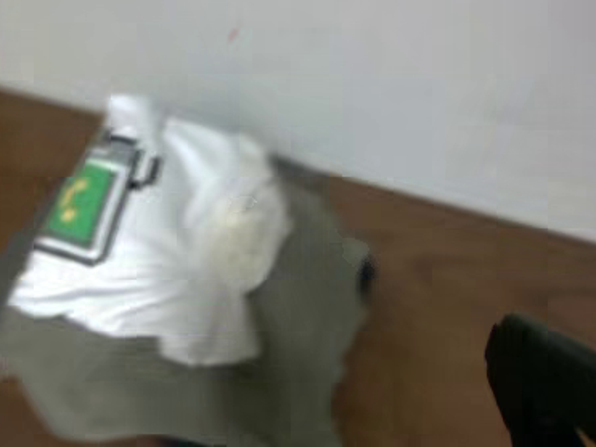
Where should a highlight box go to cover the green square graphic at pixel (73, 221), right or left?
left
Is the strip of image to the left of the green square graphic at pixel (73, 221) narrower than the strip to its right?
yes
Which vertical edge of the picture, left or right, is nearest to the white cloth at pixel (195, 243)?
left
